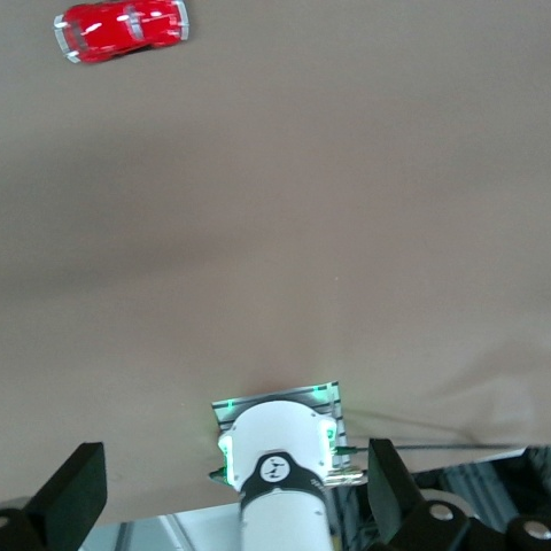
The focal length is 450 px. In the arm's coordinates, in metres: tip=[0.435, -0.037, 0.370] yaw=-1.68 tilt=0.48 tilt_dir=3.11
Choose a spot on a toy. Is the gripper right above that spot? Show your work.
Toy: at (94, 33)
Spot straight below the gripper: (242, 153)
Gap right in the image ~ -0.127 m
Gap up in the image ~ 0.119 m
Image right, in the arm's axes = (cos(yaw), sin(yaw)) = (cos(-1.68), sin(-1.68)) = (-0.109, -0.994)
Image up, in the arm's axes = (-sin(yaw), cos(yaw)) = (0.994, -0.109)
Move = gap right * image right + gap up * image up = -0.127 * (-0.109, -0.994) + 0.119 * (0.994, -0.109) = (0.132, 0.113) m
New position = tip + move = (0.435, -0.037) + (0.132, 0.113) = (0.567, 0.076) m
Length of the move = sqrt(0.132**2 + 0.113**2) = 0.174 m
Lined up (within 0.02 m)? 0.174 >= 0.02, so no
